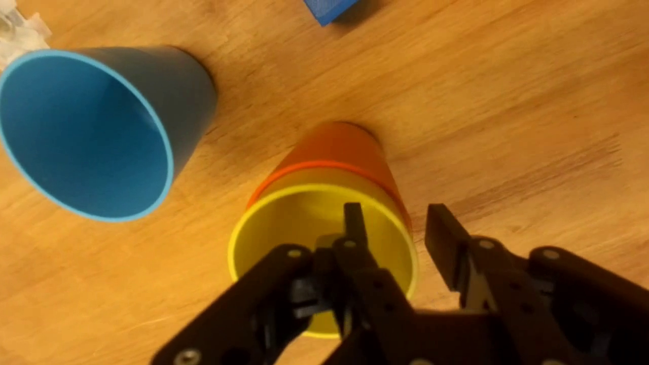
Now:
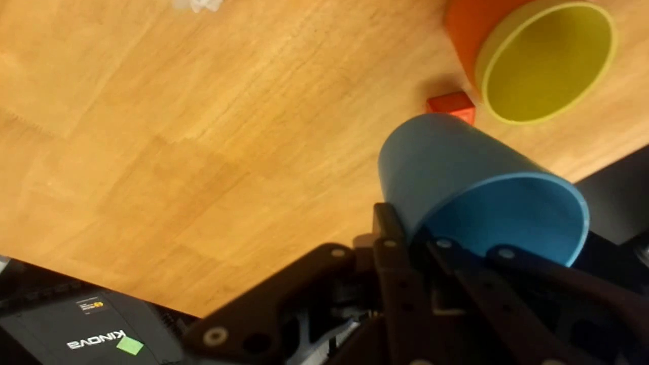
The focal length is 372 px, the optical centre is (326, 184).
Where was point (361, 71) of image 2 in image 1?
[199, 191]
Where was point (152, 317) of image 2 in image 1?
out of view
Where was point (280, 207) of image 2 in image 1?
[101, 319]
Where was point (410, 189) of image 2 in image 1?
moved
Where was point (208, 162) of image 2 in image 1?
[15, 241]
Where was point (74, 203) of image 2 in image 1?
out of view
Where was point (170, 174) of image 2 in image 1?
out of view
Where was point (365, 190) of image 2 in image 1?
hidden
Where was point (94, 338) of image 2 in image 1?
out of view
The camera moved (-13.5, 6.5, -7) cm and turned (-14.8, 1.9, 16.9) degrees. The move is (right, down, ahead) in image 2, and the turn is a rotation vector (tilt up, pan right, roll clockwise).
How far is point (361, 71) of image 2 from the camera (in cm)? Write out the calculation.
In image 1: (199, 191)
Lens distortion: small
Corrected for the turn = (199, 191) rotated by (14.8, -1.9, -16.9) degrees = (176, 134)
Disparity in x = 176 − 361 = -185 px
Pixels from centre = 176 − 326 = -150 px
Depth = (focal length × move right − pixels from centre × move ahead) ÷ disparity = (372 × (-13.5) − (-150) × (-7)) ÷ (-185) = (-5022 − 1050) ÷ (-185) = -6072 ÷ (-185) = 32.8 cm
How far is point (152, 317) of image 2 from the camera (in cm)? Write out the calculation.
In image 1: out of view, so can't triangulate
Depth ≈ 135.7 cm
